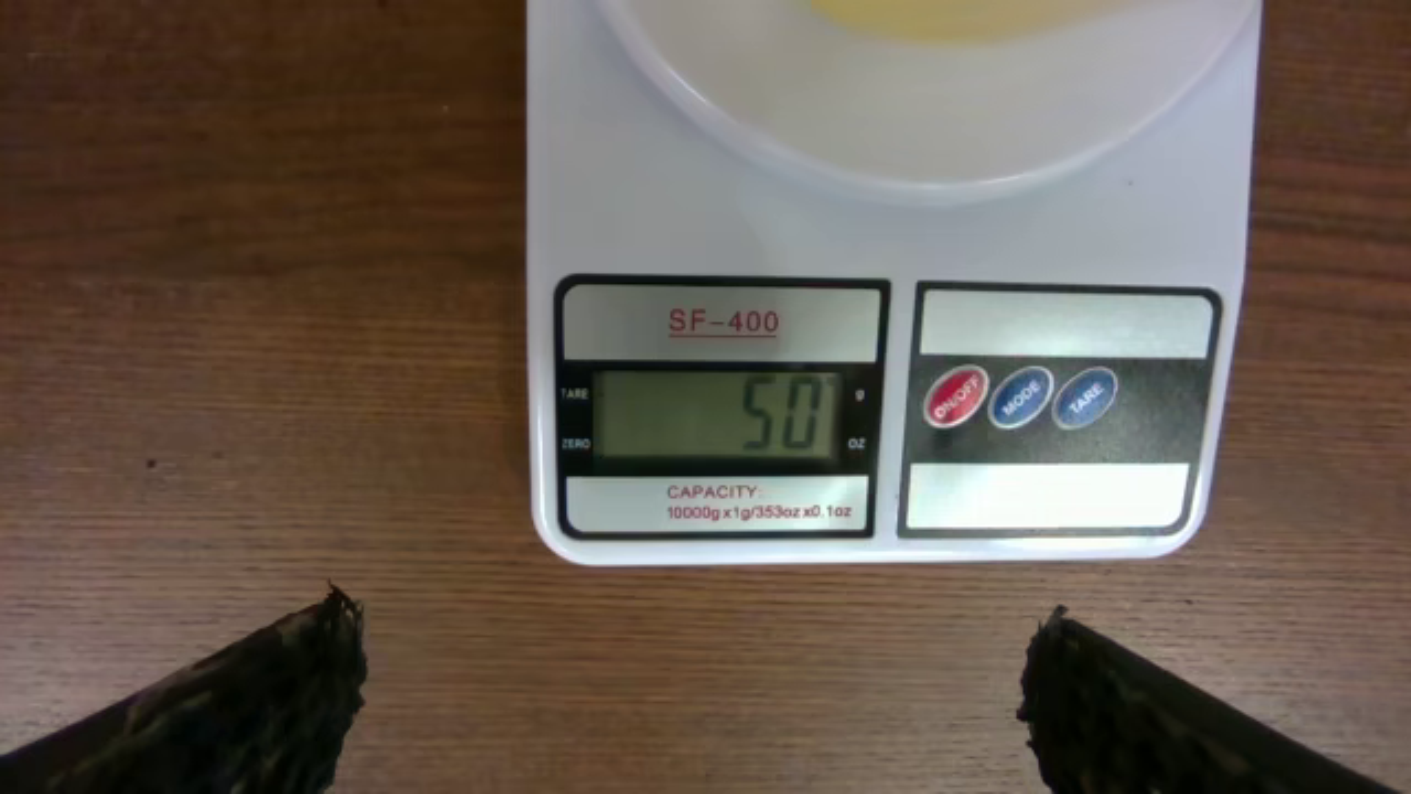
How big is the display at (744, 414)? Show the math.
Real size ≈ 5.1 cm
Opposite edges: (594, 414), (836, 414)
Apparent size = 836 - 594 = 242 px
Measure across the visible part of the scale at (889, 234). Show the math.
Real size ≈ 15.3 cm
Opposite edges: (528, 282), (1242, 282)
Apparent size = 1242 - 528 = 714 px
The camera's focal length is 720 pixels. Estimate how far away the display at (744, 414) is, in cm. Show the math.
Distance from the camera = focal length · real size / apparent size = 720 · 5.1 / 242 = 15.2 cm
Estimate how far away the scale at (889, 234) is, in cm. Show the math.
Distance from the camera = focal length · real size / apparent size = 720 · 15.3 / 714 = 15.4 cm
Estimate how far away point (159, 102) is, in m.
0.157
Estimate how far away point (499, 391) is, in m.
0.166
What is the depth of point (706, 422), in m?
0.151
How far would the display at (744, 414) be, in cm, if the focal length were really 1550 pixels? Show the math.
Distance from the camera = focal length · real size / apparent size = 1550 · 5.1 / 242 = 32.7 cm
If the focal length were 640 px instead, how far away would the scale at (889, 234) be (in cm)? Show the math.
Distance from the camera = focal length · real size / apparent size = 640 · 15.3 / 714 = 13.7 cm
